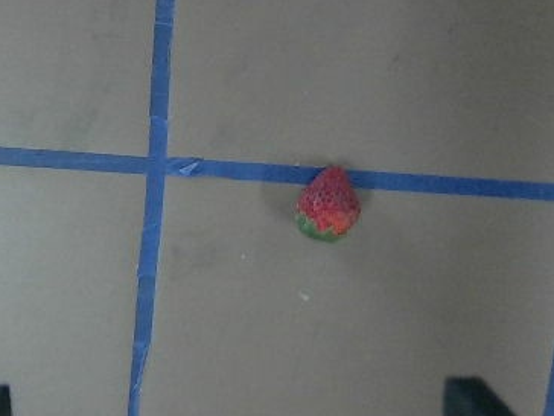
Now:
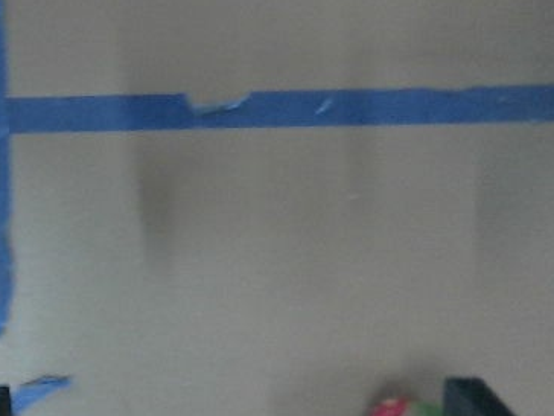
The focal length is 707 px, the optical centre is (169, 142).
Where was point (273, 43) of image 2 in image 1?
out of view
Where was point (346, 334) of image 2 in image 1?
out of view
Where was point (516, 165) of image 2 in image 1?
out of view
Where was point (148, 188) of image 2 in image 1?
out of view
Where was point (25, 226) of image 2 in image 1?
out of view
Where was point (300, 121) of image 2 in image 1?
out of view
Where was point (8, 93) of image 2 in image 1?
out of view
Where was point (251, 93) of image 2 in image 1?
out of view
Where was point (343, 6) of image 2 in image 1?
out of view
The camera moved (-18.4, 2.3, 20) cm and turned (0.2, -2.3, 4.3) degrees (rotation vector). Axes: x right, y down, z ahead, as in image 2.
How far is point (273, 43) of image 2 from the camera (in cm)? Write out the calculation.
Same point in image 1: out of view, so can't triangulate
Estimated depth ≈ 18.7 cm
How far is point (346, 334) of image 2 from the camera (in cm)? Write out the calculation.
Same point in image 1: out of view, so can't triangulate
Estimated depth ≈ 20.0 cm
